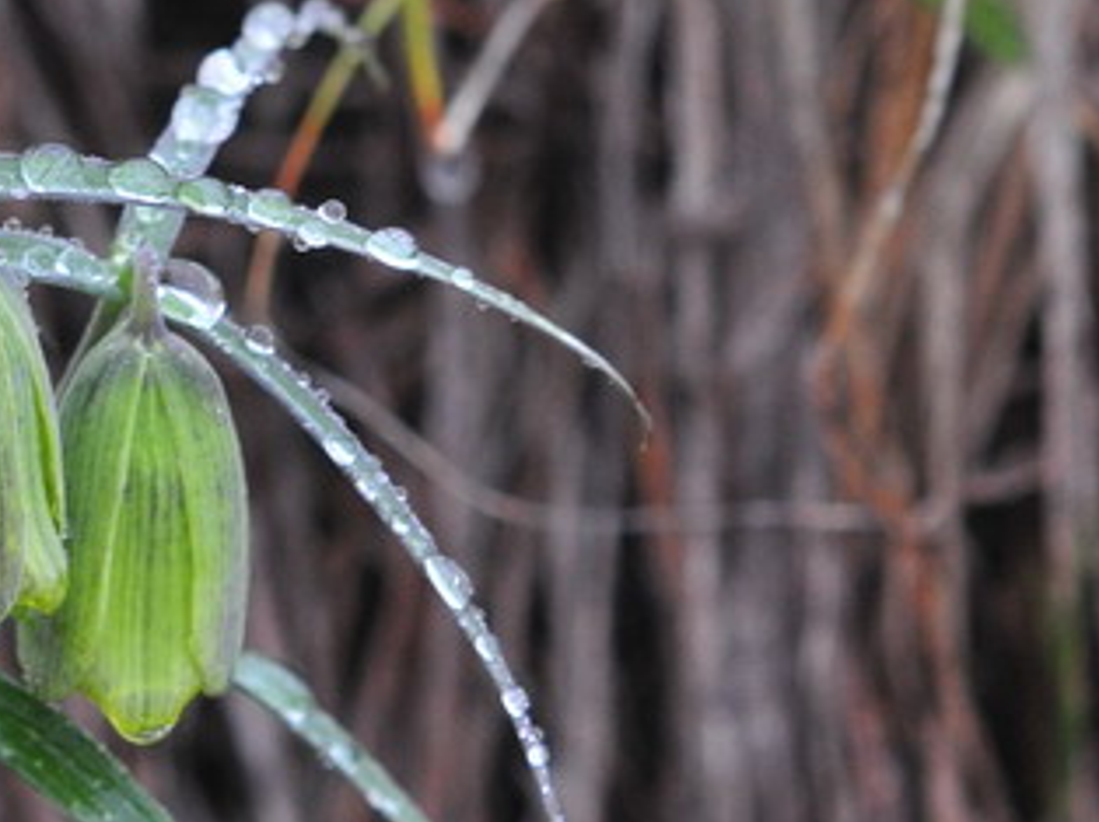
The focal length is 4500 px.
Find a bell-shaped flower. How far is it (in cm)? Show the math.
Pixel: (148, 526)
Edges: (134, 739), (152, 278)
Apparent size = √((152 − 134)² + (739 − 278)²) = 461 px
True size ≈ 3.1 cm
Distance = focal length × true size ÷ apparent size = 4500 × 3.1 ÷ 461 = 30.3 cm
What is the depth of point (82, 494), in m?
0.306
